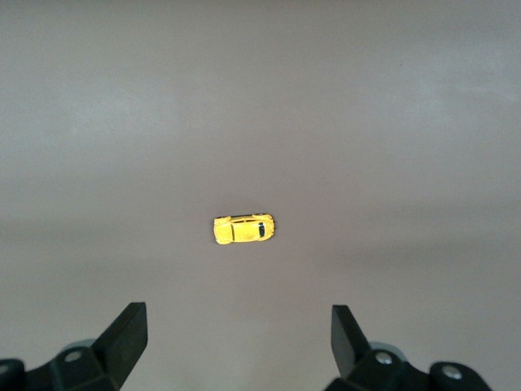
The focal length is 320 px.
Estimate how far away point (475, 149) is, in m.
0.528
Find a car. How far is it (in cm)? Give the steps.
Position in the image: (256, 227)
Opposite edges: (214, 231), (274, 225)
Span in pixels = √((274 - 214)² + (231 - 225)²) = 60 px
True span ≈ 10.4 cm
Distance from the camera = focal length · true span / span in pixels = 320 · 10.4 / 60 = 55.5 cm
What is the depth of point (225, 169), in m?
0.551
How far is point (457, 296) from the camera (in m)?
0.568
